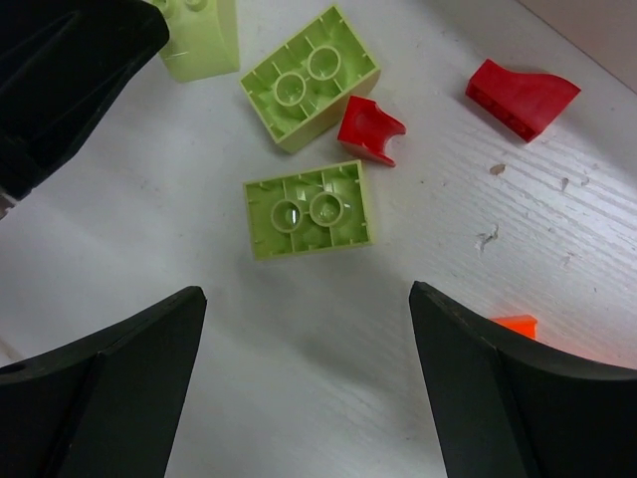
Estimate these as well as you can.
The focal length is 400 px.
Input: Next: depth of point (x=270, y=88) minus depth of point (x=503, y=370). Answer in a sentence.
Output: Behind point (x=503, y=370), at a greater camera distance, sits point (x=270, y=88), by 8.1cm.
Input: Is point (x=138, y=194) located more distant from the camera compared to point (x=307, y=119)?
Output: Yes
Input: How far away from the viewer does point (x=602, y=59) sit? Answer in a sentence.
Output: Along the camera's viewing axis, point (x=602, y=59) is 14.0cm out.
